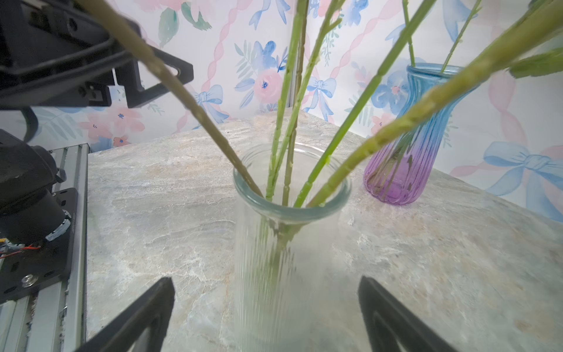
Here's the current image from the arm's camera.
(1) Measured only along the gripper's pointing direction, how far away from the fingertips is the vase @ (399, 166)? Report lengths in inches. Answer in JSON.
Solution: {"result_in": 10.4}
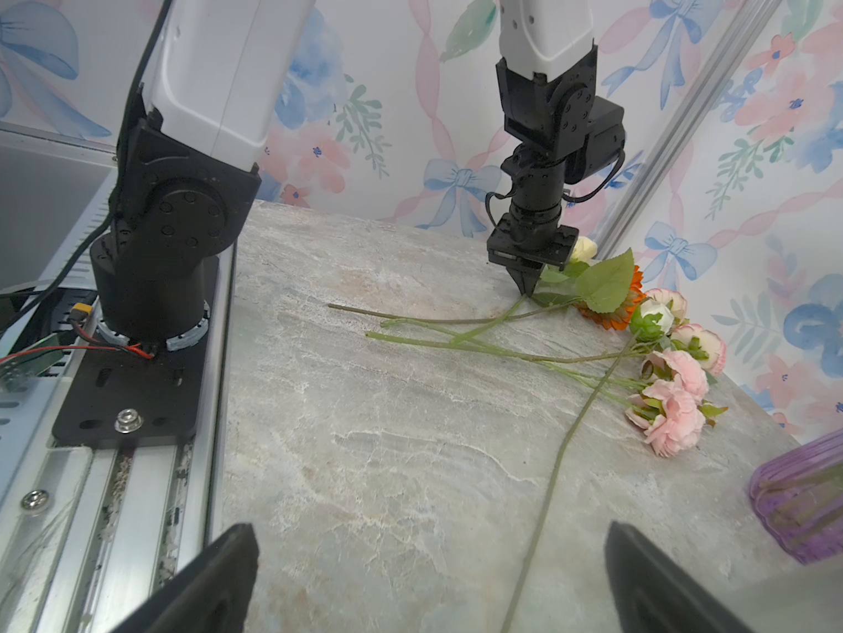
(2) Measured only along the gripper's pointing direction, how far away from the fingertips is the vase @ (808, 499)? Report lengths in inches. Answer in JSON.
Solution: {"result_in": 7.0}
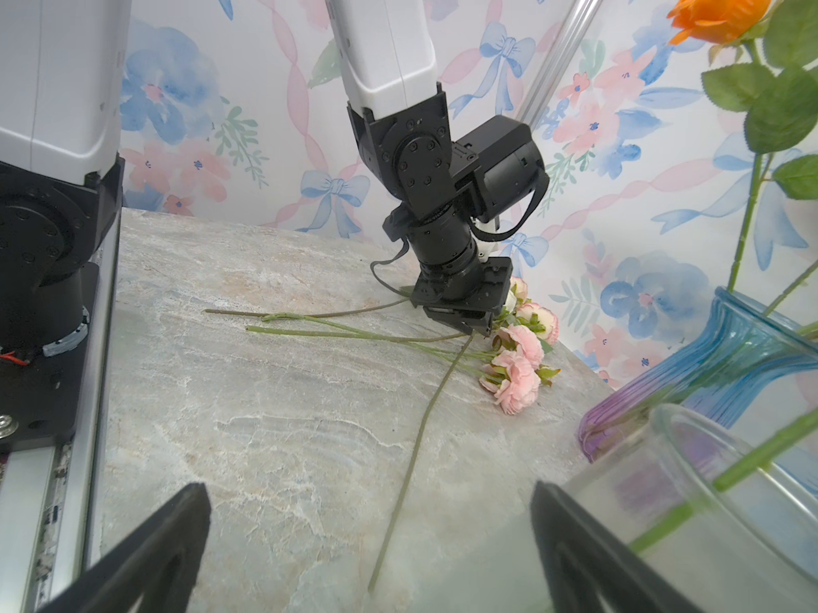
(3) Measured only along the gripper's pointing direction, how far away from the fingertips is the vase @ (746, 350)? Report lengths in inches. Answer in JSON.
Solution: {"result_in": 7.9}
